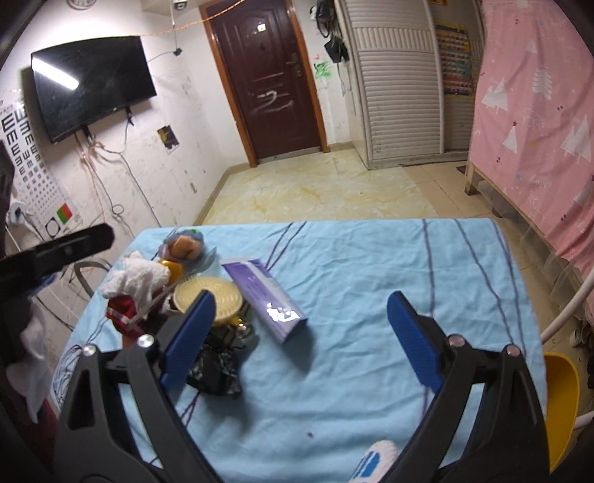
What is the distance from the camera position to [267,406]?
0.426 feet

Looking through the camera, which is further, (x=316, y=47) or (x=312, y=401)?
(x=316, y=47)

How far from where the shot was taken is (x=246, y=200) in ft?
6.445

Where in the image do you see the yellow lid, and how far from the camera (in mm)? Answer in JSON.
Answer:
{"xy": [225, 298], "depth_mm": 189}

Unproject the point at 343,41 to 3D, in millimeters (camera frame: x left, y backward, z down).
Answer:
(-317, -1221, -1426)

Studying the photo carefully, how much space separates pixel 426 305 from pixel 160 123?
1895mm

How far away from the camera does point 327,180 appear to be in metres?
1.911

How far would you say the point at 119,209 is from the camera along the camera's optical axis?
95.9 centimetres

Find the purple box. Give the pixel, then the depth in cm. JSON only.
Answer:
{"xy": [264, 297], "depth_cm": 17.9}

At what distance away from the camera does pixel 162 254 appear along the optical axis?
24.4 centimetres

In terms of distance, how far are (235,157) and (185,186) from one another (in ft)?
3.105

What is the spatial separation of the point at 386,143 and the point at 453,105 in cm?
78.6

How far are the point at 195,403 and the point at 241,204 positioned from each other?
1.890 meters

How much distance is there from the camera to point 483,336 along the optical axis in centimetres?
12.3

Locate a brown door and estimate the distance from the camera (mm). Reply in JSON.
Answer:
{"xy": [267, 74], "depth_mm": 1895}

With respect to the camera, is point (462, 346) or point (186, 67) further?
point (186, 67)

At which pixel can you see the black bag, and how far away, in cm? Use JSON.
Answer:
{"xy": [217, 368], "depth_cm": 13.2}

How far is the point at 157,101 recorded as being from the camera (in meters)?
1.285

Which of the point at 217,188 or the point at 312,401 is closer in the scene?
the point at 312,401

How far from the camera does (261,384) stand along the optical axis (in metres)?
0.145

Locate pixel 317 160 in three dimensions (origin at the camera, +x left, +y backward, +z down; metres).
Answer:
(-0.165, -2.275, -0.757)

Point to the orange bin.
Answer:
(561, 401)
